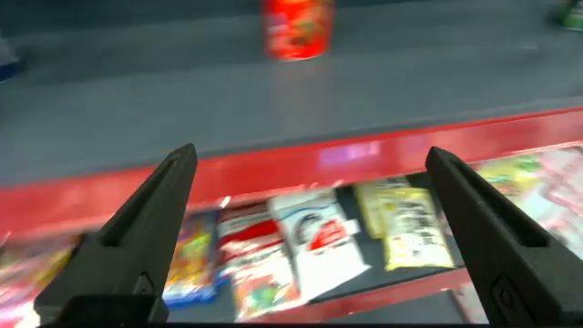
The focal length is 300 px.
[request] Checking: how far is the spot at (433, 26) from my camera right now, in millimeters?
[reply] Approximately 424 mm.
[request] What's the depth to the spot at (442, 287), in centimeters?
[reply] Depth: 62.0 cm.
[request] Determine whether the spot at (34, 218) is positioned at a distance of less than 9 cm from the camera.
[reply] No
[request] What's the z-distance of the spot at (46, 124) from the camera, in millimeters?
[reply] The depth is 267 mm.
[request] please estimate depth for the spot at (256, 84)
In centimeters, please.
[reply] 31.3 cm.
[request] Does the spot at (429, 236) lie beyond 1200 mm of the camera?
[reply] No
